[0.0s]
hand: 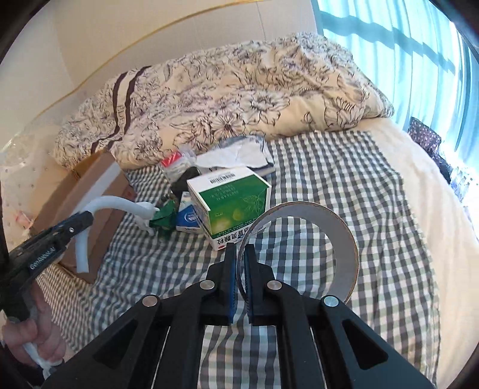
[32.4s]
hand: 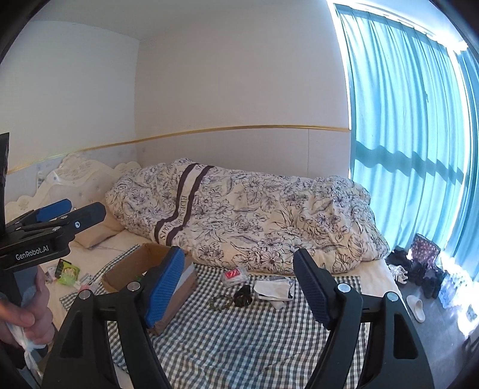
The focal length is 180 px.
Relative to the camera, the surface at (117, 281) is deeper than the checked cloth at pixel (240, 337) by 84 mm.
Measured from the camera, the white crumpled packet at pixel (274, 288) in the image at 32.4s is 512 mm away.
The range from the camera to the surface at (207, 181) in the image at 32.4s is 1089 mm.
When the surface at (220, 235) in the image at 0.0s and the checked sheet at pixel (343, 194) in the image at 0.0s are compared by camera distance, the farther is the checked sheet at pixel (343, 194) in the image at 0.0s.
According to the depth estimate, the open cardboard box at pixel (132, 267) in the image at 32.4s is 579 mm from the camera.
